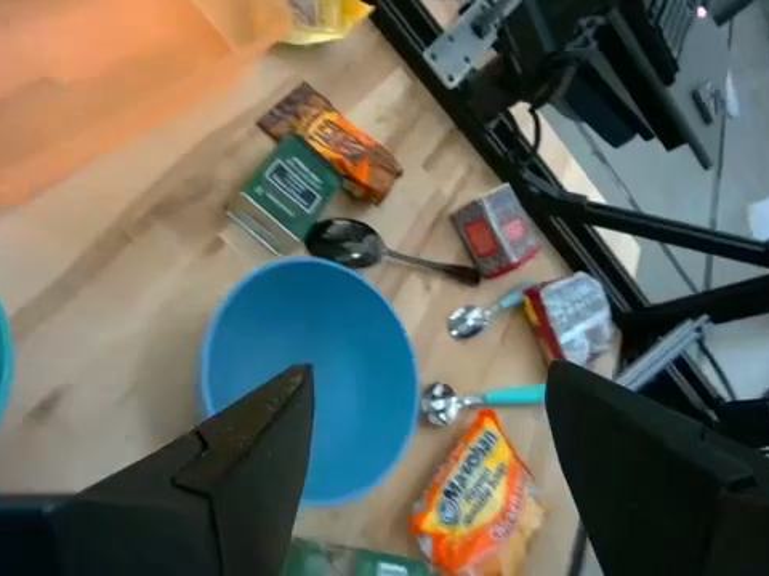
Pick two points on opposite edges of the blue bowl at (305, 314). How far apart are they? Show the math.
True span ≈ 14.7 cm
Edge pixels: (231, 294), (401, 453)
Span in pixels = sqrt((401 - 231)^2 + (453 - 294)^2) = 233 px
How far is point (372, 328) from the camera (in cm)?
37.3
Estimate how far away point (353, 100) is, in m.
0.506
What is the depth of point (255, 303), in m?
0.331
